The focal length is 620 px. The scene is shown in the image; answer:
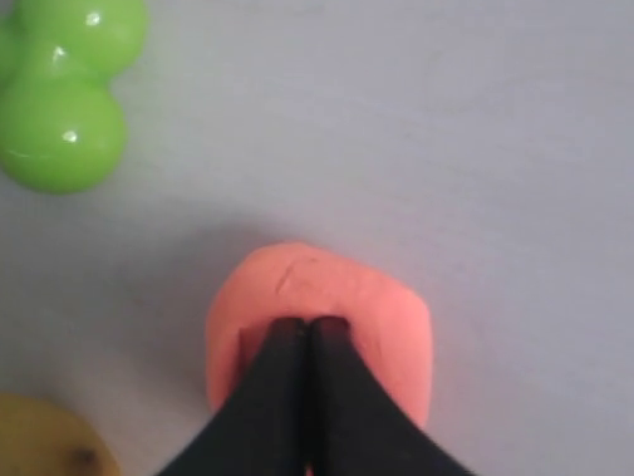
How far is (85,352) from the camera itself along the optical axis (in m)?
0.165

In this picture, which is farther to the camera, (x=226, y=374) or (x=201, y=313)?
(x=201, y=313)

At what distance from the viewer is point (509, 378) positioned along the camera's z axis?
0.139 metres

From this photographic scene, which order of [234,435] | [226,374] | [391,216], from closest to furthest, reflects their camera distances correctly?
[234,435], [226,374], [391,216]

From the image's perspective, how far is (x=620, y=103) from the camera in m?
0.134

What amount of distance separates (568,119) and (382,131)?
1.60 inches

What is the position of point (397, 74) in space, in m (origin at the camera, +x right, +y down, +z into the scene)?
(0.019, -0.039, 0.145)

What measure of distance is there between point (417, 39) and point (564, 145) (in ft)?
0.134

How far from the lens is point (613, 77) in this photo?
134mm

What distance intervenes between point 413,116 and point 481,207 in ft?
0.086

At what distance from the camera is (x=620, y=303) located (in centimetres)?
13.4

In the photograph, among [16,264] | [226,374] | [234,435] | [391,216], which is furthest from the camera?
[16,264]

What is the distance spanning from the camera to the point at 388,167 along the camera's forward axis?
0.146 meters

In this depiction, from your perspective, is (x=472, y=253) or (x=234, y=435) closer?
(x=234, y=435)

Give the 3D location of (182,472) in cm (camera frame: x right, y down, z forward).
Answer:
(-1.5, 2.6, 7.1)

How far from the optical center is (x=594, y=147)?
135 mm

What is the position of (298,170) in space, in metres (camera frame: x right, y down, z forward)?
(-0.005, -0.017, 0.151)

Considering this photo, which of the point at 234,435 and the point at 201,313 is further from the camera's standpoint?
the point at 201,313

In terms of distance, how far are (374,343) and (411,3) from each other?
80mm

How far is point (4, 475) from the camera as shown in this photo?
0.391 ft

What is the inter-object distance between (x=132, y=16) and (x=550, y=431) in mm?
134

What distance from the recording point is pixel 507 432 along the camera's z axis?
0.139m
